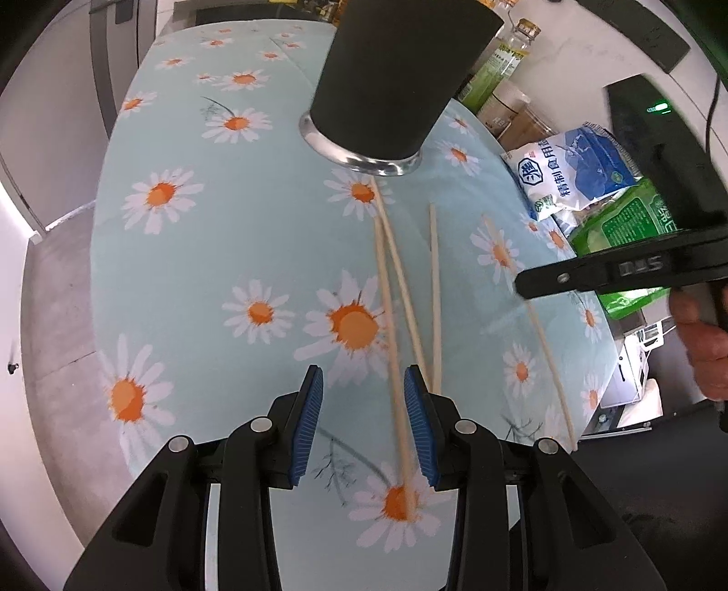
**Question:** In terms of distance from the camera, does the surface at x=429, y=383 exceed the surface at x=274, y=496? (yes/no)
**Answer:** yes

**Question:** From this vantage point, how far off is the surface at x=514, y=411? Give it in centimeters. Number only.
**Answer:** 17.2

**Question:** Give me the depth of the surface at x=446, y=517. Give it in centimeters. Number only.
**Answer:** 12.8

**Question:** Which has more distance from the camera: the surface at x=205, y=284 or the surface at x=220, y=127?
**Answer:** surface at x=220, y=127

